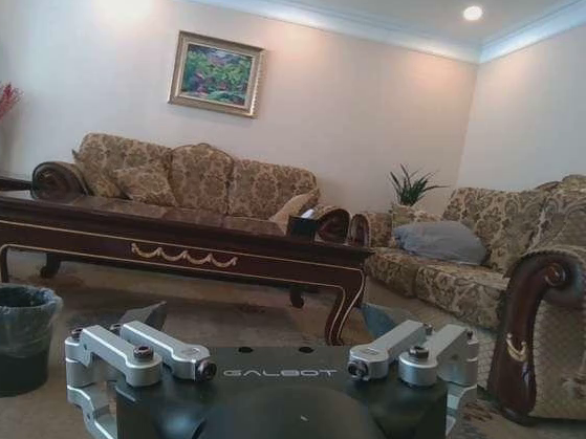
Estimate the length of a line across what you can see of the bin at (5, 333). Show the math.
Real size ≈ 34.3 cm
Edge pixels: (5, 283), (5, 396)
Size in the image = 396 - 283 = 113 px
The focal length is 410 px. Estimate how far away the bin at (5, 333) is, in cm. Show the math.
Distance from the camera = focal length · real size / size in the image = 410 · 34.3 / 113 = 124.5 cm
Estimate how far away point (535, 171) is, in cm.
328.2
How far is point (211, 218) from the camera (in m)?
2.143
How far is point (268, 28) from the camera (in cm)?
380.9
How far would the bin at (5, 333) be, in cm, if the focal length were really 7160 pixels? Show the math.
Distance from the camera = focal length · real size / size in the image = 7160 · 34.3 / 113 = 2173.3 cm
